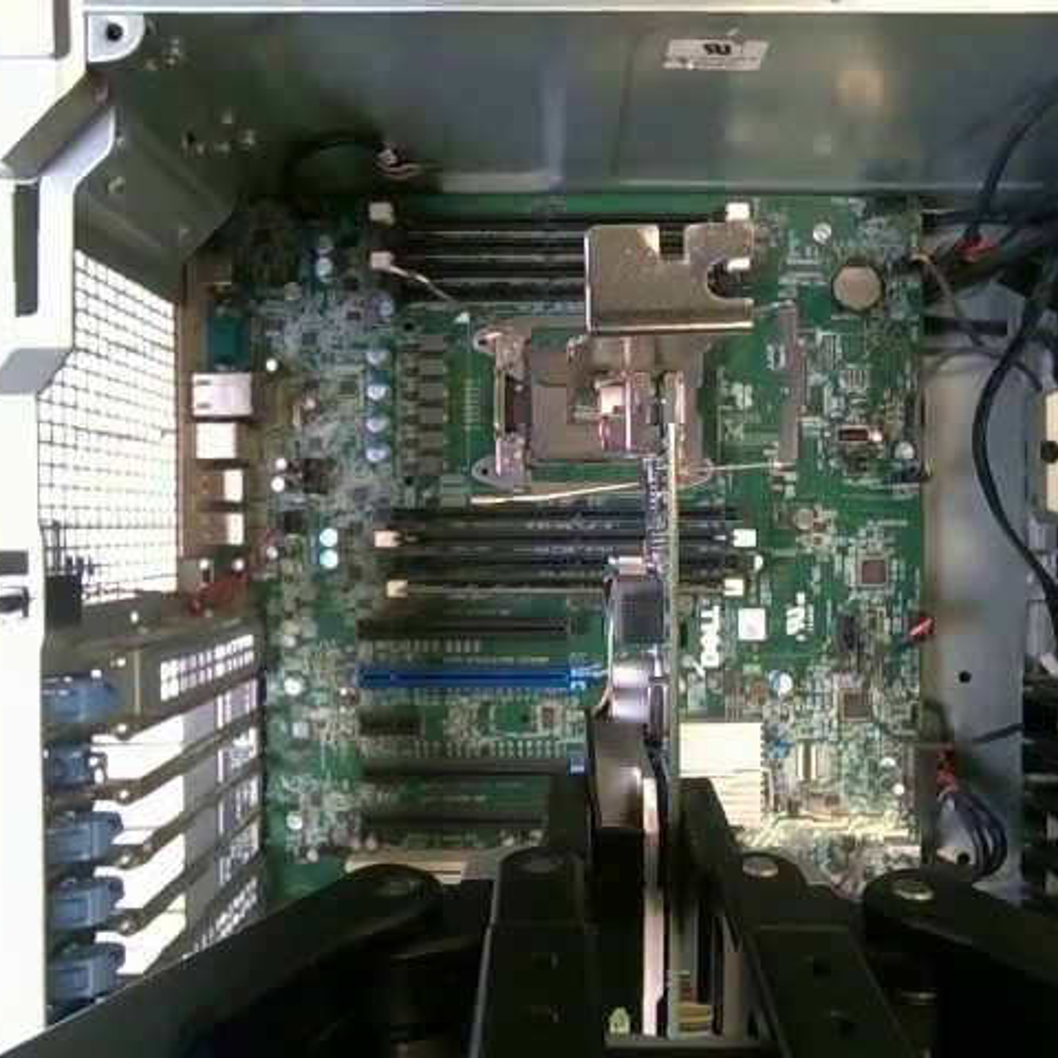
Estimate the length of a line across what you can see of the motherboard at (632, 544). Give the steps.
True size ≈ 28.5 cm
Edge pixels: (254, 548), (922, 541)
Size in the image = sqrt((922 - 254)^2 + (548 - 541)^2) = 668 px
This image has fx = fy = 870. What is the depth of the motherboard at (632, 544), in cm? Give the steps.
Distance from the camera = focal length * true size / size in the image = 870 * 28.5 / 668 = 37.1 cm
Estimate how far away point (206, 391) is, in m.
0.341
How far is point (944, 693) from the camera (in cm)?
38.4
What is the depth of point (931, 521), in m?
0.380
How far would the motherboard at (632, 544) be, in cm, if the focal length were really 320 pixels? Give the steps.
Distance from the camera = focal length * true size / size in the image = 320 * 28.5 / 668 = 13.7 cm
